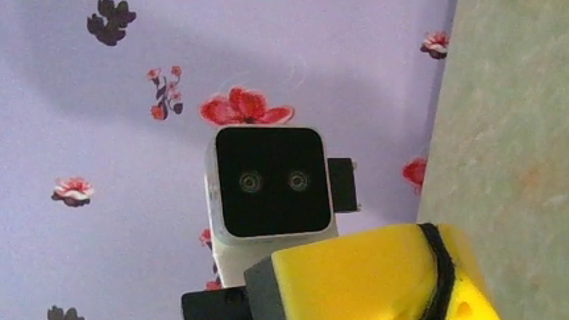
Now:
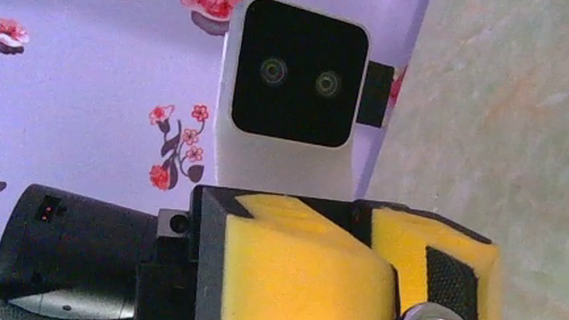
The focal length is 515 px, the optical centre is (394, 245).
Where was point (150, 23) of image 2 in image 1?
[192, 158]
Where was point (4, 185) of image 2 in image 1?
[82, 319]
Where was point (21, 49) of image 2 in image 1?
[88, 200]
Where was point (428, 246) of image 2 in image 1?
moved
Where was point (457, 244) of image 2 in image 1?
moved
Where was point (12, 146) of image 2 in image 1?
[86, 285]
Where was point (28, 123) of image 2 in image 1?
[98, 262]
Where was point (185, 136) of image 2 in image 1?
hidden
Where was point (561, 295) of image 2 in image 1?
out of view
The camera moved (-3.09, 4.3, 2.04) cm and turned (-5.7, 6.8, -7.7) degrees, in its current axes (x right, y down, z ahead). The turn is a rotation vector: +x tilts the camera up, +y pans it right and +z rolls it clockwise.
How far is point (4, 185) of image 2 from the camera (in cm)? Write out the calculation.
Match in image 1: (82, 319)
Lens distortion: too large to triangulate
Estimated depth ~ 58.3 cm
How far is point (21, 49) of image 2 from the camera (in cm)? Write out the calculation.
Match in image 1: (88, 200)
Lens distortion: too large to triangulate
Estimated depth ~ 55.2 cm
